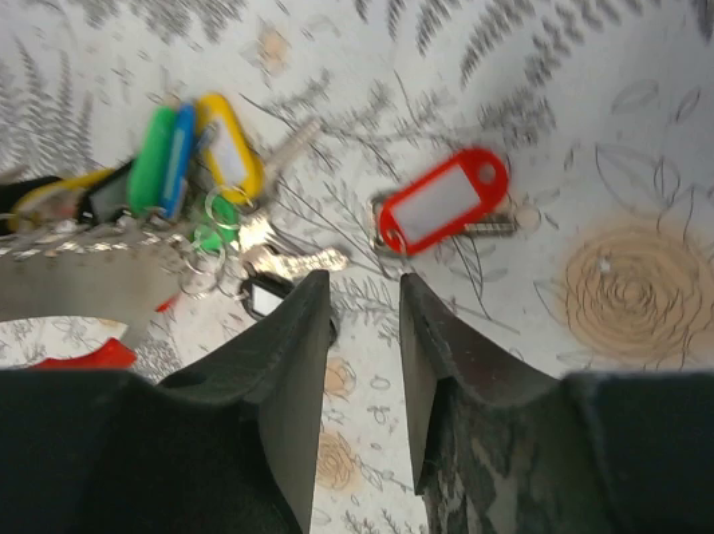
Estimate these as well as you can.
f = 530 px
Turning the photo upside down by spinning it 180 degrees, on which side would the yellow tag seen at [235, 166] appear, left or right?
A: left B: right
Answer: B
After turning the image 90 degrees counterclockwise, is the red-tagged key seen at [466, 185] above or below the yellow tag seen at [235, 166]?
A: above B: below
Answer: A
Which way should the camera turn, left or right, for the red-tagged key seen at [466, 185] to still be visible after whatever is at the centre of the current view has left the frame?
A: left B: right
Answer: B
